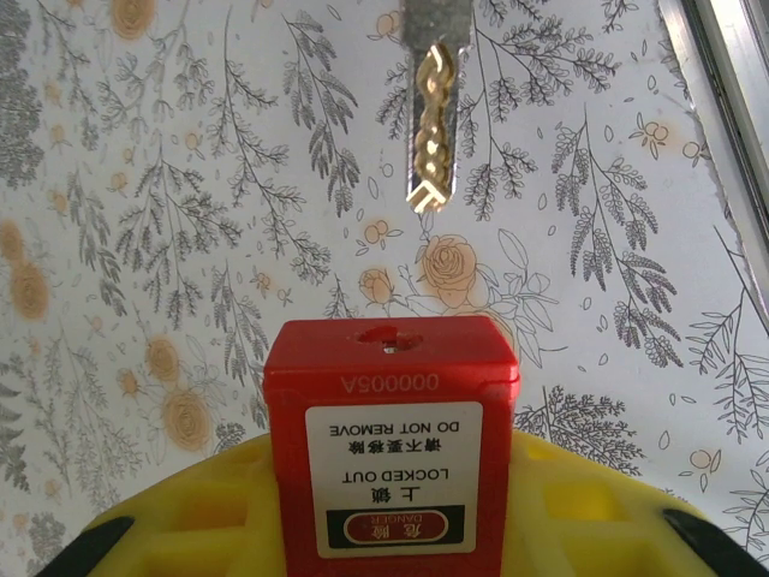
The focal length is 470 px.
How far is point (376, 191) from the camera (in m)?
0.233
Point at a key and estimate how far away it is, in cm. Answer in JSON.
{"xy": [436, 24], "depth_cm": 6.0}
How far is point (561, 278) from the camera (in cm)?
20.3
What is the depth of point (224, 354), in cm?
28.1
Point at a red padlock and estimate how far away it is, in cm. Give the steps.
Location: (391, 409)
Edges: (273, 446), (510, 446)
Apparent size = 510 - 273 = 237 px
Real size ≈ 3.6 cm
Distance from the camera = focal length * real size / apparent size = 470 * 3.6 / 237 = 7.1 cm
